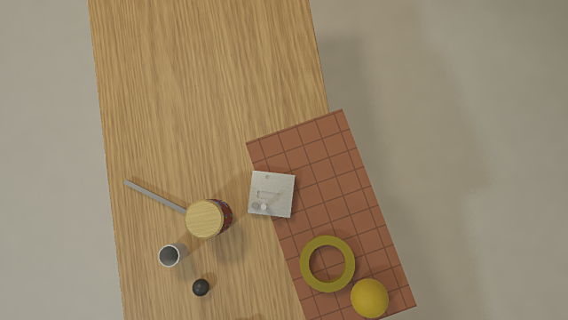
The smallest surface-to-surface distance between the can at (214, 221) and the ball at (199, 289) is 9 cm.
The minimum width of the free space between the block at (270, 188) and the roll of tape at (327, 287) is 6 cm.
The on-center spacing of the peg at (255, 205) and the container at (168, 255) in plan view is 19 cm.
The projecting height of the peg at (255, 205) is 1 cm.
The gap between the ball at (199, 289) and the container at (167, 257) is 5 cm.
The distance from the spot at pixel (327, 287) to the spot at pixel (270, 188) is 23 cm.
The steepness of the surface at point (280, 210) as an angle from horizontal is 0 degrees.
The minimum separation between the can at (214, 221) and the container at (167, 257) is 5 cm.
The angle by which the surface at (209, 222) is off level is 0 degrees.
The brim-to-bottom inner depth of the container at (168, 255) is 7 cm.
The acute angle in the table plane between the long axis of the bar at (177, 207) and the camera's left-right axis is 26 degrees.
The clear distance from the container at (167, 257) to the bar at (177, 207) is 6 cm.
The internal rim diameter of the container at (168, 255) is 4 cm.
